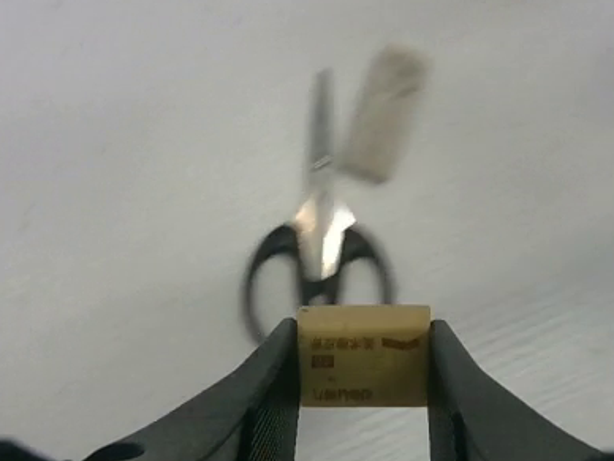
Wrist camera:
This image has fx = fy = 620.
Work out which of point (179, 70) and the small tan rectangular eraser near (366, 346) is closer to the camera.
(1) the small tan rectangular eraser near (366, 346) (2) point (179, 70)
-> (1)
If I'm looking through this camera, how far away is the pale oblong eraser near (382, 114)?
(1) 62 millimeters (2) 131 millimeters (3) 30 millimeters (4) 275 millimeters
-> (4)
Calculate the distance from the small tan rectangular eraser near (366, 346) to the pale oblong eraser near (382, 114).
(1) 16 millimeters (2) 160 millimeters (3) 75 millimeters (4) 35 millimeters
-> (2)
